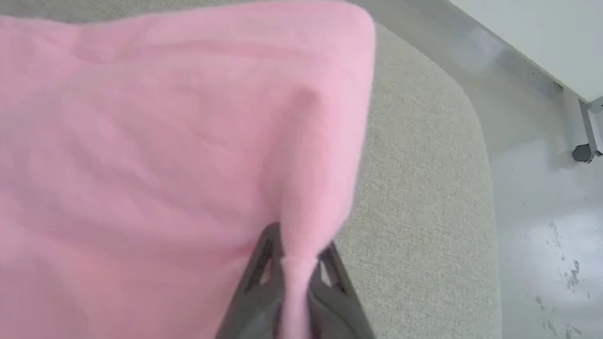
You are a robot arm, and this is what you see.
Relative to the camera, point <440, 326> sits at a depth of 0.256 meters.
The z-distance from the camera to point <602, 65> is 1.132 meters.
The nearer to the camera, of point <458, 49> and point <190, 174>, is point <190, 174>.
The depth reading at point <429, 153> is 0.321 meters.
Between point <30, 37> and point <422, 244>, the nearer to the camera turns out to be point <30, 37>.
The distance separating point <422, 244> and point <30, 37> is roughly 0.251 meters.
